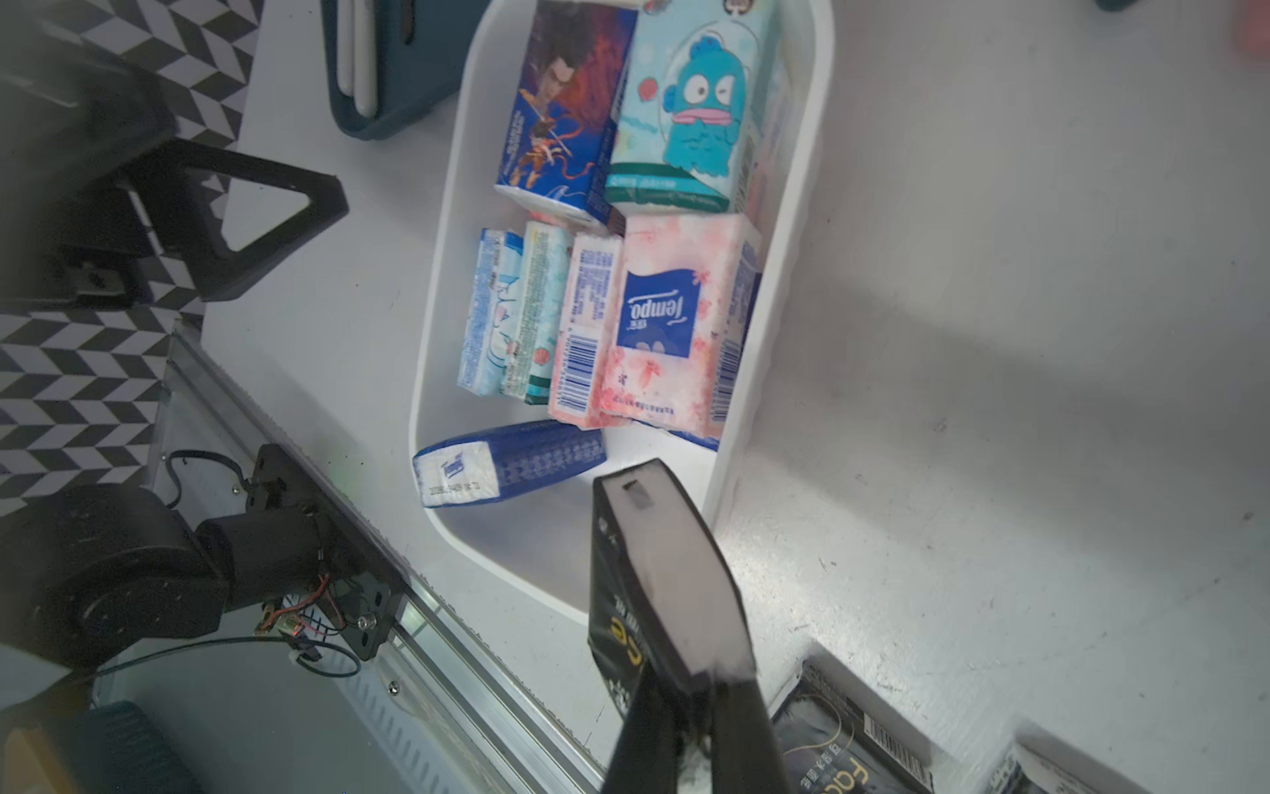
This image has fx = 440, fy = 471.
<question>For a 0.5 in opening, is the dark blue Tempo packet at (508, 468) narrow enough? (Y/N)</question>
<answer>N</answer>
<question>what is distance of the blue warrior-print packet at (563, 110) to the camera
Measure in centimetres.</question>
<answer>17.9 cm</answer>
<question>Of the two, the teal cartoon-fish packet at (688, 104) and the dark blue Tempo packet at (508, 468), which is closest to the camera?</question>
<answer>the teal cartoon-fish packet</answer>
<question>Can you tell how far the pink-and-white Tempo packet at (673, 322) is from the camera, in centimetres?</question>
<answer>15.6 cm</answer>
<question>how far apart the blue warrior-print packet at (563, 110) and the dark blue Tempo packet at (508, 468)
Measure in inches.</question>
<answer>5.5 in</answer>
